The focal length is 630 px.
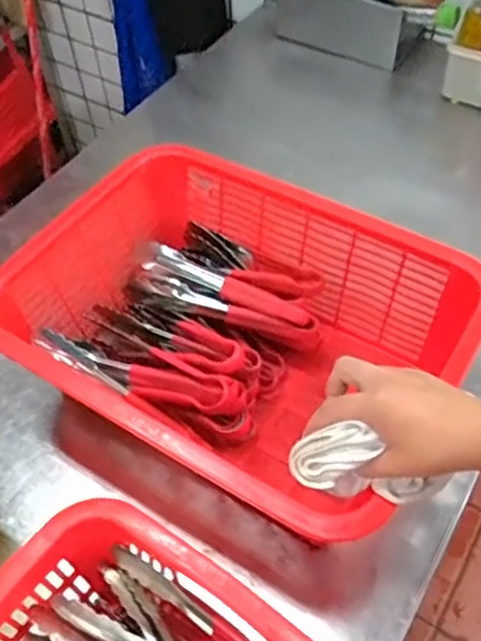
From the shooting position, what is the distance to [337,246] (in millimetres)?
753

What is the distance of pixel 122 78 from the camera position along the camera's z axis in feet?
5.74

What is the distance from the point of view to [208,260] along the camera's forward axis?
0.86 m

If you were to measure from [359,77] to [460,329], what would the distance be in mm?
667

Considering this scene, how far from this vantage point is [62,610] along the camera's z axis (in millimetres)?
515

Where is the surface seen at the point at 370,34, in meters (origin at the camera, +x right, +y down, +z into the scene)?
(0.236, -0.517, 1.149)

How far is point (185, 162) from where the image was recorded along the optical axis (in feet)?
2.63

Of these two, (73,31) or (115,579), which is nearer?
(115,579)

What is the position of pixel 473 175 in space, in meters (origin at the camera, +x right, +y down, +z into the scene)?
(0.387, -0.240, 1.041)

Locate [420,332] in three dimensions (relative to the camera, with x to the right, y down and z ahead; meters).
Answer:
(0.220, 0.015, 0.761)

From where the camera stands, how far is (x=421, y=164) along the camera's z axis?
1.07m

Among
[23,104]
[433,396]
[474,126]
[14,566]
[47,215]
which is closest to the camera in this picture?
[433,396]

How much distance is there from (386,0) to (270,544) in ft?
3.05

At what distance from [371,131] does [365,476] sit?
78.5cm

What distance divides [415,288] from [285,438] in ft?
0.76

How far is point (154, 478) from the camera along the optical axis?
0.72m

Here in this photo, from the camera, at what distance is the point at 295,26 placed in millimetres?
1205

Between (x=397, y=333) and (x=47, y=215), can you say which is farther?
(x=47, y=215)

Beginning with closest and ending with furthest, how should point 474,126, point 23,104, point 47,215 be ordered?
point 47,215 < point 474,126 < point 23,104

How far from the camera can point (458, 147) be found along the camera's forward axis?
107.6 cm

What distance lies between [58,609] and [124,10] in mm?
1429

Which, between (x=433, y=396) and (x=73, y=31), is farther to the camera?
(x=73, y=31)

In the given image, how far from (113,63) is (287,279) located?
1245 mm
